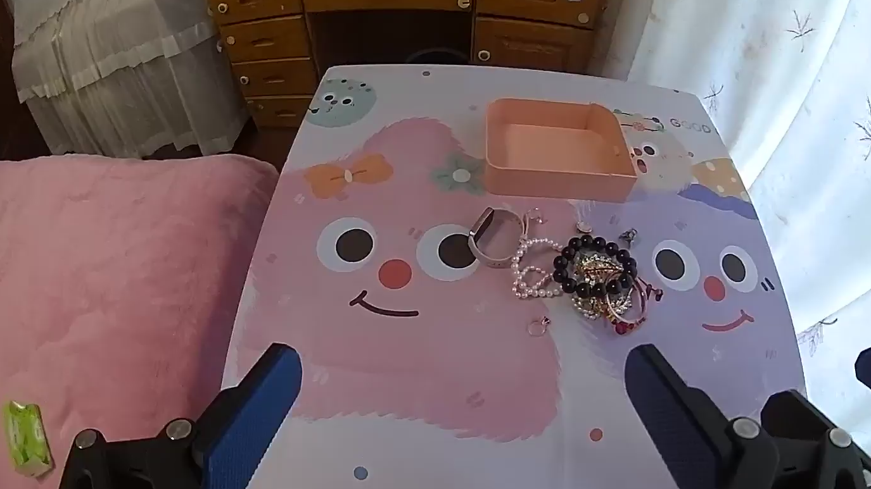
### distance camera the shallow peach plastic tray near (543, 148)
50.4 cm

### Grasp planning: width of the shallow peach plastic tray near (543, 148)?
18.5 cm

